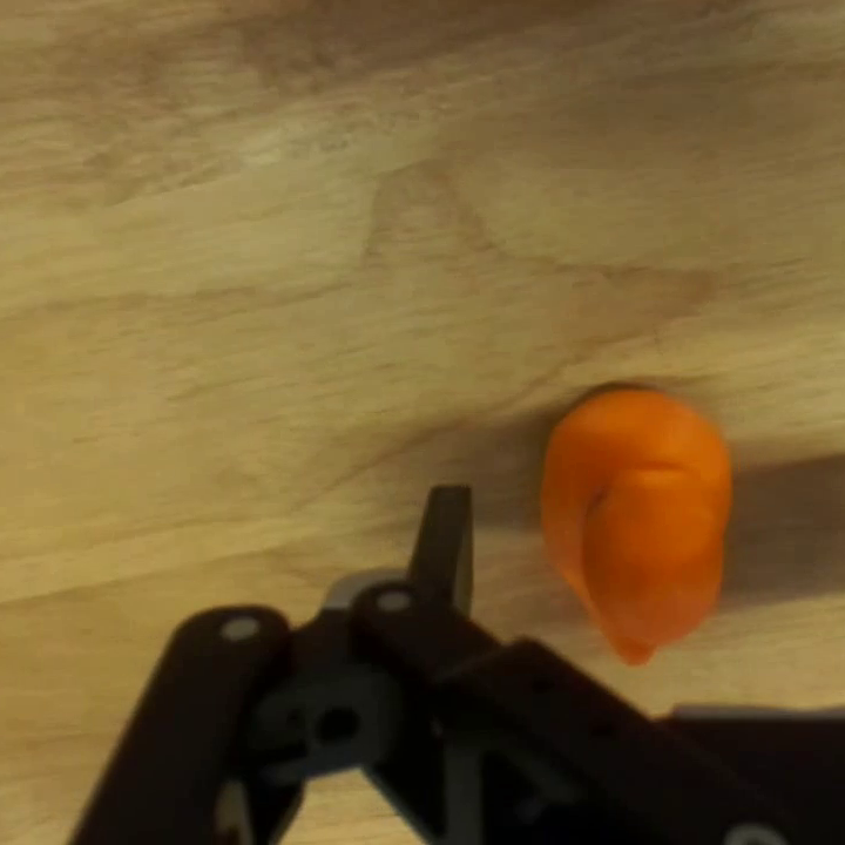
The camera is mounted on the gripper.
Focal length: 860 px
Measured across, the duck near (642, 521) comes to 0.033 m.
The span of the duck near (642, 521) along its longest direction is 0.049 m.
